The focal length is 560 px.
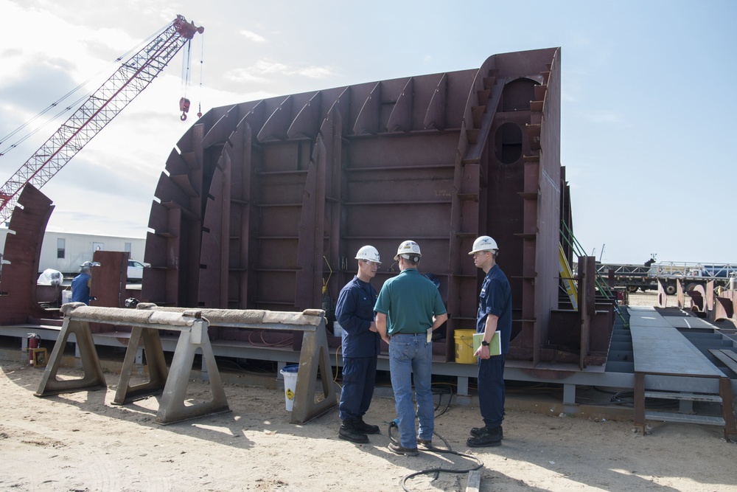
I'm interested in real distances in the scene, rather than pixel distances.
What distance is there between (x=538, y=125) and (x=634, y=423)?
3659 mm

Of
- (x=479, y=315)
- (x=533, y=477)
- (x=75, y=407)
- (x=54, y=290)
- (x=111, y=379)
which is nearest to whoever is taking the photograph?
(x=533, y=477)

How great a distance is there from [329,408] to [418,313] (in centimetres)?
225

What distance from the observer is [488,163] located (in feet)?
28.4

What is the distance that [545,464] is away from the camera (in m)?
5.02

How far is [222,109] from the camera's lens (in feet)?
35.8

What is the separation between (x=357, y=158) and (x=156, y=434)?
5.49 metres

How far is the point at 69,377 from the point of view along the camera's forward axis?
872cm

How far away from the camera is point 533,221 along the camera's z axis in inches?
279

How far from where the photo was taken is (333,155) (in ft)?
30.3

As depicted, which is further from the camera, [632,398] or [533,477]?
[632,398]

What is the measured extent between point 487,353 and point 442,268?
3.67 m

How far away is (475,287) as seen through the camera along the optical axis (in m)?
7.48

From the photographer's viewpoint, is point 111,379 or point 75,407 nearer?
point 75,407

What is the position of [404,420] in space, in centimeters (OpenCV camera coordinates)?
(33, 160, 518)

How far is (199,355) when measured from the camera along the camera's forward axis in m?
9.16

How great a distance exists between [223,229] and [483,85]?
467 centimetres

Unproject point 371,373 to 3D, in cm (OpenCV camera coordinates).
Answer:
(3, 133, 590)

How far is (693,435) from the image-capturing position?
5895 millimetres

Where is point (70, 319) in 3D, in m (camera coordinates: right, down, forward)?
(-4.09, 1.01, 7.76)

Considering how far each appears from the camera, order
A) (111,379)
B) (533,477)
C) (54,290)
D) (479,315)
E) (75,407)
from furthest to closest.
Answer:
(54,290), (111,379), (75,407), (479,315), (533,477)

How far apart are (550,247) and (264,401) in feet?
15.4

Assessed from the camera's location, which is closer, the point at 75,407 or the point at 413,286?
the point at 413,286
